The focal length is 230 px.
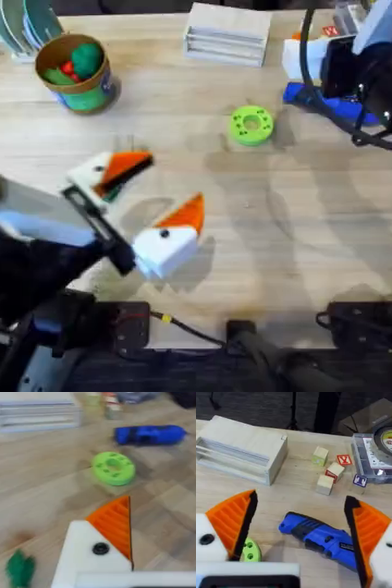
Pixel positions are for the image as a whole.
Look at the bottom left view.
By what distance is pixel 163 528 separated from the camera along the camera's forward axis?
40.7cm

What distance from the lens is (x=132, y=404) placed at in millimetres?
677

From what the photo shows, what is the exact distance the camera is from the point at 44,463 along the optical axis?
1.544 feet

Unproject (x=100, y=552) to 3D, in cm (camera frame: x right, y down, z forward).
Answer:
(0.1, 3.1, 11.4)

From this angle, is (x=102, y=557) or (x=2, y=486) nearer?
(x=102, y=557)

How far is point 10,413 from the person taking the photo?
0.522m

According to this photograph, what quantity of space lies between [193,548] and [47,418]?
429mm

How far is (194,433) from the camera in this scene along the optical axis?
0.667 metres

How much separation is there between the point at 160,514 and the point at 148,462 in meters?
0.157

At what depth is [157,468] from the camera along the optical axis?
521mm

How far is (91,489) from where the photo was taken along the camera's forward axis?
0.445 m

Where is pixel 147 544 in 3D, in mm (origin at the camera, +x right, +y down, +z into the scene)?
(85, 94, 380)

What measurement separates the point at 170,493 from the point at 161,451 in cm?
14.7

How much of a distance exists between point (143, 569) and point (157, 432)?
0.346m

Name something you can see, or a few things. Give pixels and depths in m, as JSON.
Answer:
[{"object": "vegetable", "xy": [19, 569], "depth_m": 0.302}]

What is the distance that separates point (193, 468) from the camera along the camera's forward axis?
1.789 ft

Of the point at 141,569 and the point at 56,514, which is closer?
the point at 141,569

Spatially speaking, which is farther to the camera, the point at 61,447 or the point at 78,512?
the point at 61,447
